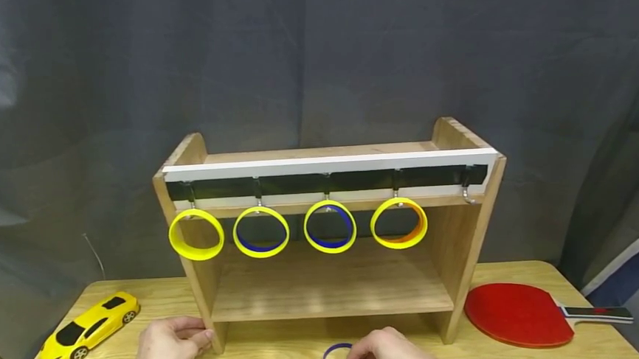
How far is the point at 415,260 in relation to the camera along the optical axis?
628 millimetres

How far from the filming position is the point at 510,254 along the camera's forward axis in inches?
28.30

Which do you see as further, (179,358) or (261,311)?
(261,311)

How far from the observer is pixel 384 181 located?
420mm

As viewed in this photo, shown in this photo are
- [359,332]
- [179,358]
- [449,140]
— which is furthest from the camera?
[359,332]

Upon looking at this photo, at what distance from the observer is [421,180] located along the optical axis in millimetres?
434

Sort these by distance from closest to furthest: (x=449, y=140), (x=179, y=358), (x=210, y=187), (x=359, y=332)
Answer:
(x=210, y=187) → (x=179, y=358) → (x=449, y=140) → (x=359, y=332)

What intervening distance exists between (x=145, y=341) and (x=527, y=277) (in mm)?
699

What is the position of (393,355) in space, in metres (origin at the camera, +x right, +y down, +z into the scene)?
(0.097, 0.258, 0.460)

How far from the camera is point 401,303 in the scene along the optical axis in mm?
544

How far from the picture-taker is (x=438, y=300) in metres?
0.543

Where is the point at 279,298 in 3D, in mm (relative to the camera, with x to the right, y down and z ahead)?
(-63, 213, 561)

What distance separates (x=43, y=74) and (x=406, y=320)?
673mm

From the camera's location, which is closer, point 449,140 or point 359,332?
point 449,140

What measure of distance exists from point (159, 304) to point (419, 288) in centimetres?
50.6

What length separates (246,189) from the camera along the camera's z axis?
1.355 ft

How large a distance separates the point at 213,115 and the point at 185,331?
1.235ft

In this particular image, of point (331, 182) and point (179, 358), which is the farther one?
point (179, 358)

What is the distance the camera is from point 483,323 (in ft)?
2.027

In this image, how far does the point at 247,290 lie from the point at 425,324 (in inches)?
12.52

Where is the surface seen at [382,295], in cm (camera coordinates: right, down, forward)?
(9.9, 20.3, 55.7)

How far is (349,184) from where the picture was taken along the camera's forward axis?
0.414 m

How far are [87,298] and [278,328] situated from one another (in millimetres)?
424
